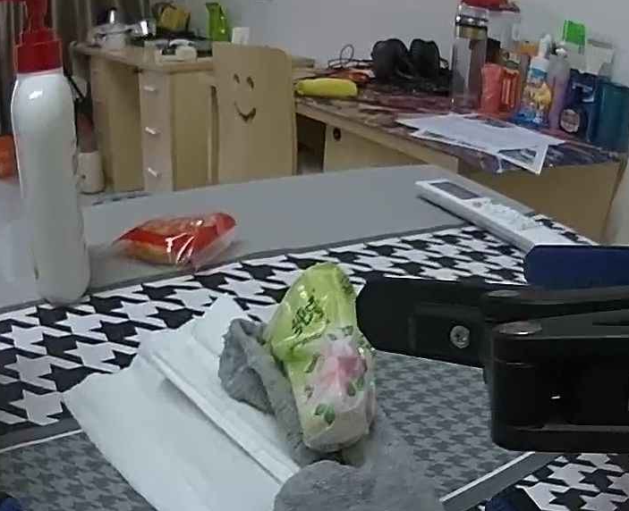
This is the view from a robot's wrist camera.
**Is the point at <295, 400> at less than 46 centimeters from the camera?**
yep

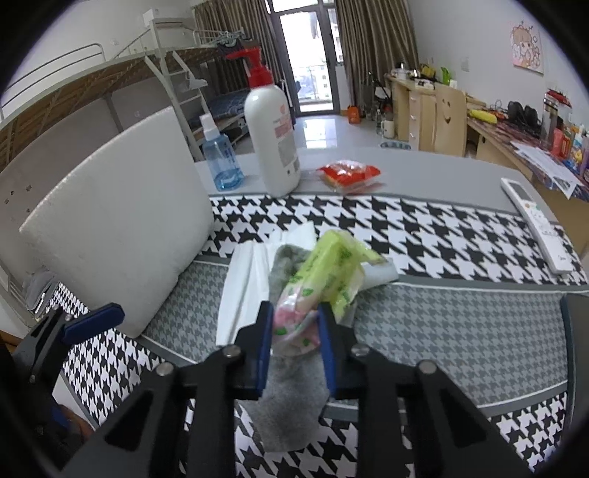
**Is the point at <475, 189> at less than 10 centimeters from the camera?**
nope

